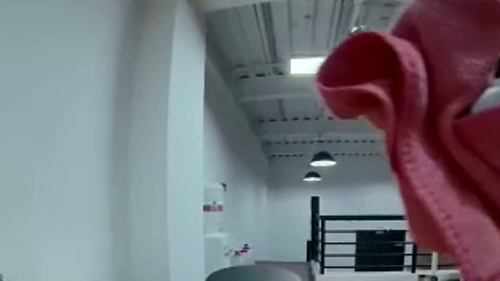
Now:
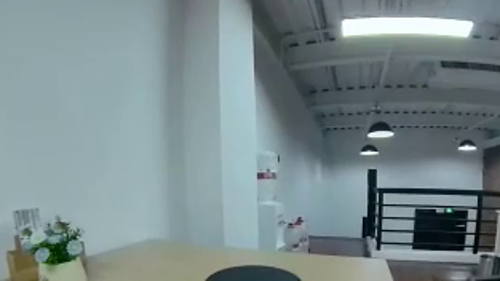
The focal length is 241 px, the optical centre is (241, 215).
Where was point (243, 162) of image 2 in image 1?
[190, 197]
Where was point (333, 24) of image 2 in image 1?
[282, 59]
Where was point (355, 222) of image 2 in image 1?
[300, 246]
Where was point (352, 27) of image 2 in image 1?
[300, 64]
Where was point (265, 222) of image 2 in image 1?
[212, 255]
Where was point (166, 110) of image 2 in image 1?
[113, 146]
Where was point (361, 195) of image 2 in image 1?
[305, 220]
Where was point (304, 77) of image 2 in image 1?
[252, 108]
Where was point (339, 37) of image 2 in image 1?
[287, 72]
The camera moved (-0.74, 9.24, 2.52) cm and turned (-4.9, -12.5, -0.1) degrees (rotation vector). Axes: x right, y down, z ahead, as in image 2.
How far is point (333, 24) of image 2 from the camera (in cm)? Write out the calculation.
In image 1: (282, 59)
Lens distortion: too large to triangulate
Estimated depth: about 230.5 cm
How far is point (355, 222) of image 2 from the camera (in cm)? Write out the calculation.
In image 1: (300, 246)
Lens distortion: too large to triangulate
Estimated depth: about 446.4 cm
